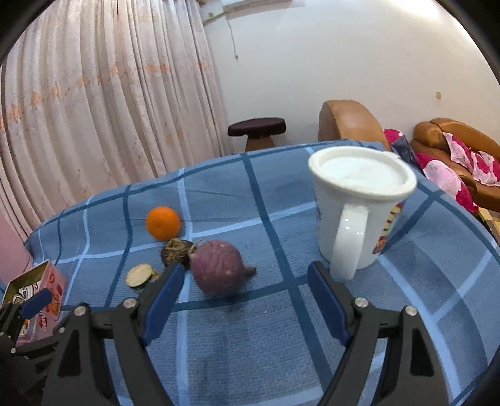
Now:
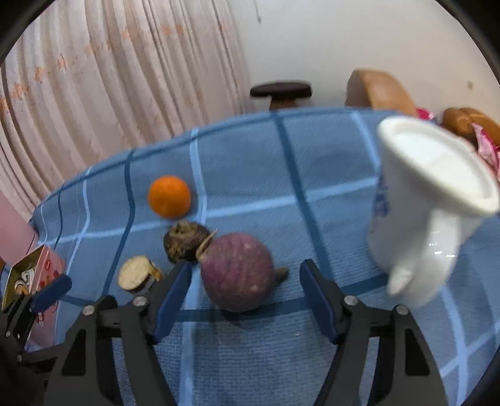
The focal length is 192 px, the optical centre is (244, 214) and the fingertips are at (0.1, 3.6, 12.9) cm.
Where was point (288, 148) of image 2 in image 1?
[254, 181]
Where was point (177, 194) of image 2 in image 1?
[169, 220]
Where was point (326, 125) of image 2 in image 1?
[285, 160]
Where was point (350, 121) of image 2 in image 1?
[305, 155]
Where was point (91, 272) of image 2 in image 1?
[94, 285]
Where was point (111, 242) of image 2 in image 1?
[112, 261]
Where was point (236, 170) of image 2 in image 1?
[214, 201]
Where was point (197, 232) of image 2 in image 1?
[187, 246]
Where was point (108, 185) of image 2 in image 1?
[108, 213]
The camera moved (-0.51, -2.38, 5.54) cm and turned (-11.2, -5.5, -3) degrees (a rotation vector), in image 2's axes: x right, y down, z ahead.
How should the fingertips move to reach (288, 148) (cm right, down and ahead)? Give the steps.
Match in image 1: (254, 181)
Lens distortion: too large to triangulate
Depth by eye ≈ 19.5 cm
Right of the camera ≈ 4.8 cm
Down from the camera ≈ -7.1 cm
From the fingertips = (right, down, depth) - fingertips = (4.8, -7.1, 19.5) - (0.1, 3.6, 12.9) = (4.7, -10.7, 6.6) cm
Would closing now pinch that exact spot? no
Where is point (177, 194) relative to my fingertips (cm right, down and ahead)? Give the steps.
Match in image 1: (169, 220)
Lens distortion: too large to triangulate
Depth by eye ≈ 18.4 cm
Right of the camera ≈ -6.7 cm
Down from the camera ≈ -2.0 cm
From the fingertips = (right, down, depth) - fingertips = (-6.7, -2.0, 18.4) - (0.1, 3.6, 12.9) = (-6.8, -5.6, 5.5) cm
Would closing now pinch that exact spot? no
